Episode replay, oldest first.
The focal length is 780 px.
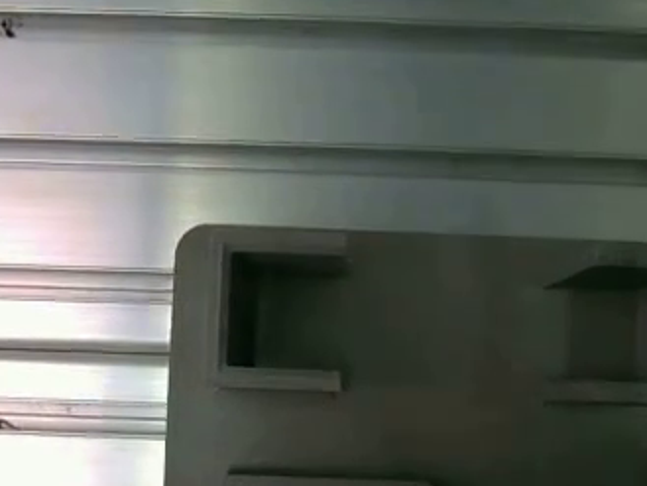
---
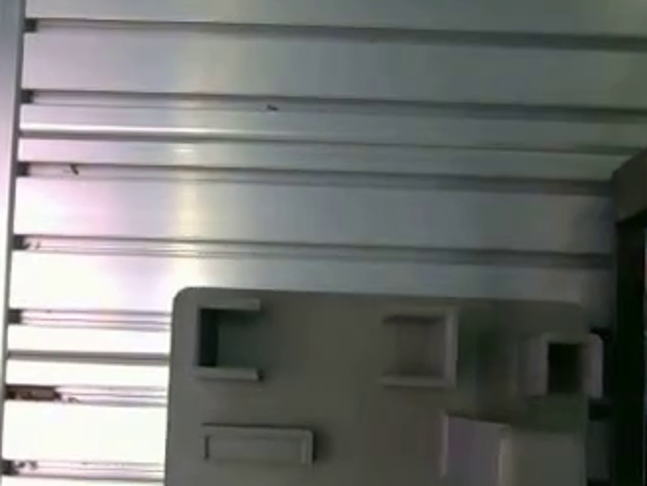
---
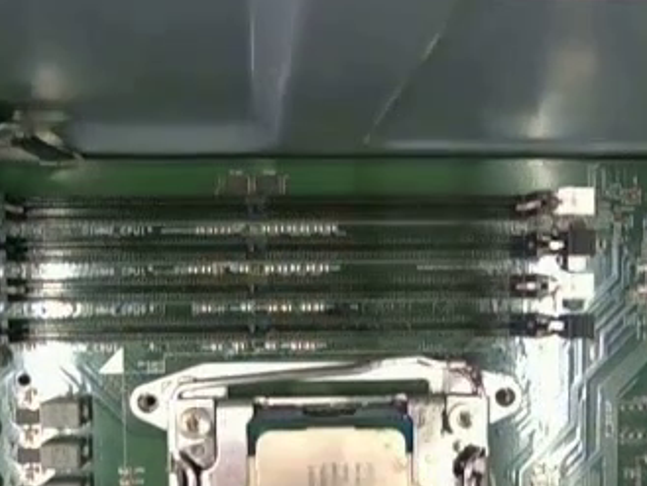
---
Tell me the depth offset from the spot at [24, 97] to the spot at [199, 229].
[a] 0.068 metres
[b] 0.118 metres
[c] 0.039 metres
c
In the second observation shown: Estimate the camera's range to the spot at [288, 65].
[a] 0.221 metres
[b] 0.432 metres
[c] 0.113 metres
b
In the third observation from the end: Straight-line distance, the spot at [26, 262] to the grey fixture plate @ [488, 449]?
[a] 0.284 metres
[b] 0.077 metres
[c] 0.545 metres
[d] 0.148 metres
d
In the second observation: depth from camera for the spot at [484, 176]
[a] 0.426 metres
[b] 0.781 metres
a
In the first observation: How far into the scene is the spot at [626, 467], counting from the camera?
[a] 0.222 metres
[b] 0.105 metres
a
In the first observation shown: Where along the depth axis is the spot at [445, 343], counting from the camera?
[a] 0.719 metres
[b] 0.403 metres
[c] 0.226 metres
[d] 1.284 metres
c
